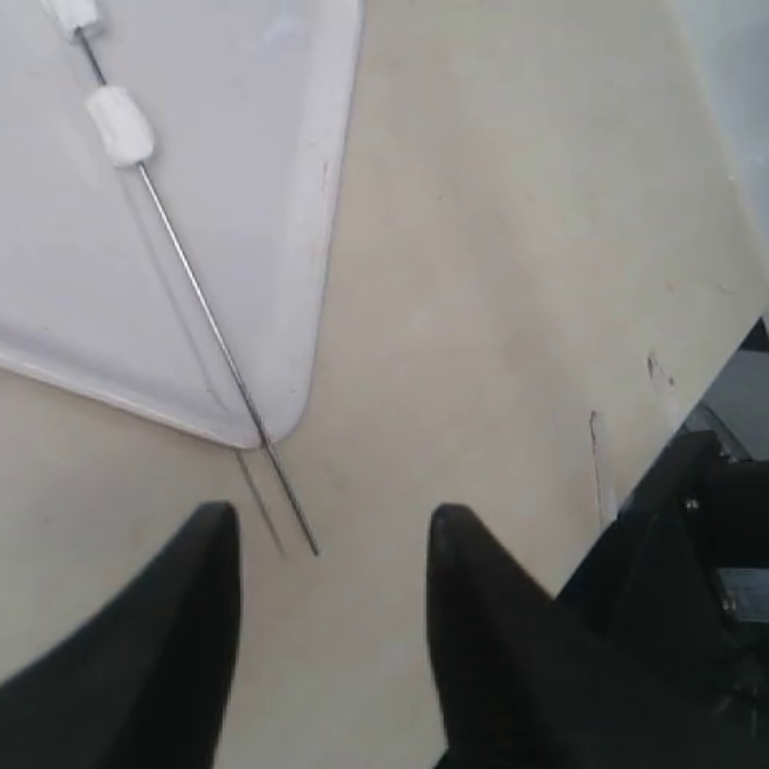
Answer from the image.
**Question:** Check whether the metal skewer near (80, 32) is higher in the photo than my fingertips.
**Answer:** yes

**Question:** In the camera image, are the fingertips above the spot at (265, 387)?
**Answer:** no

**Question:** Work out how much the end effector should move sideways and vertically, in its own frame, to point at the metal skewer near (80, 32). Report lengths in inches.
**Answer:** 3.6 in left; 3.1 in up

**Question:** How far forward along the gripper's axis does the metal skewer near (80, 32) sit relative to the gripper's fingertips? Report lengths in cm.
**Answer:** 20.7 cm

